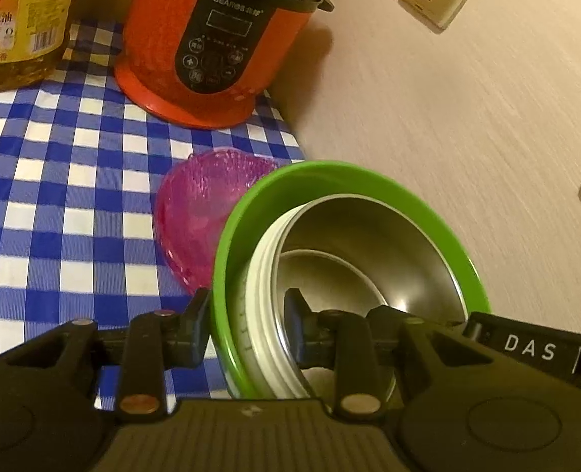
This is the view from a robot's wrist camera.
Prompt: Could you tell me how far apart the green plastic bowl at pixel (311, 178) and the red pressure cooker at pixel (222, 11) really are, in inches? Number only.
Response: 9.5

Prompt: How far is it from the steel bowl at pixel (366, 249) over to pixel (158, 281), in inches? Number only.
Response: 7.3

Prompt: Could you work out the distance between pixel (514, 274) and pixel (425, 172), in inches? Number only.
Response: 5.6

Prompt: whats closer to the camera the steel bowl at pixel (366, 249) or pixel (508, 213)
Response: steel bowl at pixel (366, 249)

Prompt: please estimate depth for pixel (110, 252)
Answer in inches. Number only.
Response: 11.6

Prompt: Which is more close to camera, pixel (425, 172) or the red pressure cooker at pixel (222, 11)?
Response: red pressure cooker at pixel (222, 11)

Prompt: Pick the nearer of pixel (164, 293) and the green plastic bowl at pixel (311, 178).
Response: green plastic bowl at pixel (311, 178)

